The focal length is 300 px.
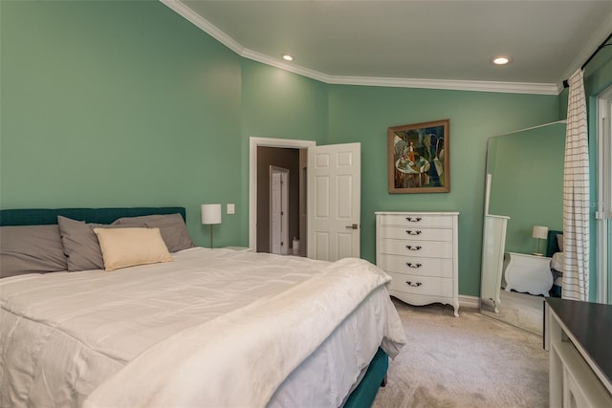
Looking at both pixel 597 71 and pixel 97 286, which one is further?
pixel 597 71

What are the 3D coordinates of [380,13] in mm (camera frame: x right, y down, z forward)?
(611, -1570, 2508)

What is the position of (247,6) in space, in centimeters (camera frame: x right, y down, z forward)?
(-52, -174, 267)

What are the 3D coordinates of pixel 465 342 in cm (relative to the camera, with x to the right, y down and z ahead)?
(137, 119, 262)

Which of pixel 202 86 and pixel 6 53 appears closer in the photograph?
pixel 6 53

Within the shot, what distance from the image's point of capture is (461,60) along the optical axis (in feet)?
10.2

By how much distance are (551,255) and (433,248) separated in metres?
1.01

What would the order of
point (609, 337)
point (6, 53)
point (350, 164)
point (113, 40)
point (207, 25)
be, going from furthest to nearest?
point (350, 164) → point (207, 25) → point (113, 40) → point (6, 53) → point (609, 337)

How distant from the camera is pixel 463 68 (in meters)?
3.28

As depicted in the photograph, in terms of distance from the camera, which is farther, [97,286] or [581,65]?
[581,65]

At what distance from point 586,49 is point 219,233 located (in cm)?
380

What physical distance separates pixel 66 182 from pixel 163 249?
0.79m

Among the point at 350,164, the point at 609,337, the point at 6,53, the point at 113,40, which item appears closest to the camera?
the point at 609,337

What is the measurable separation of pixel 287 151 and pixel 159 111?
4.61 metres

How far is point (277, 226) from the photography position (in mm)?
6930

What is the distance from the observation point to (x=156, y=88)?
264cm

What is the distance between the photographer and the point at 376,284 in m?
1.69

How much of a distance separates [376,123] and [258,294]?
325 cm

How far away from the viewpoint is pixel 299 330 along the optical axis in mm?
1011

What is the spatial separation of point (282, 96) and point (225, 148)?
3.47 feet

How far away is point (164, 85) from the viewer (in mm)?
2713

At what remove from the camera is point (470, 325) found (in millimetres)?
3006

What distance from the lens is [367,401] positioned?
1.61 metres
